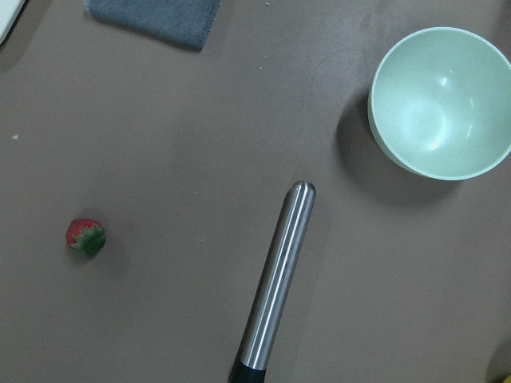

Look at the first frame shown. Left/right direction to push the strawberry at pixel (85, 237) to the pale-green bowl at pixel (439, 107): right.
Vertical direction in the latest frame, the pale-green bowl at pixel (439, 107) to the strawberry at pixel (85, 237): down.
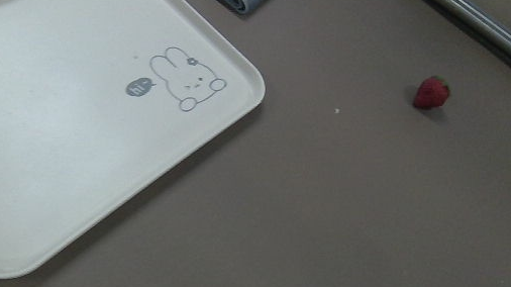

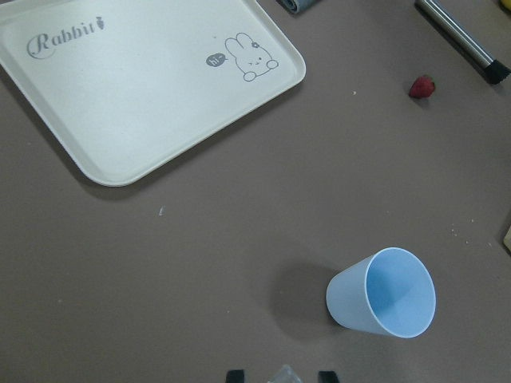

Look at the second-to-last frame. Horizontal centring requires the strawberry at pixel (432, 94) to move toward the left.
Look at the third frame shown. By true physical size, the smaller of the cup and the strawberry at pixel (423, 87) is the strawberry.
